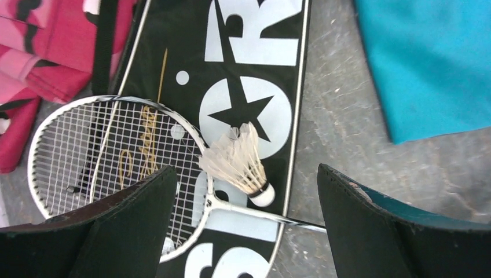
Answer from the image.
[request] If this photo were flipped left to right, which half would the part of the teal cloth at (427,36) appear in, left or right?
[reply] Left
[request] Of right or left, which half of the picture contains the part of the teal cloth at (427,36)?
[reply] Right
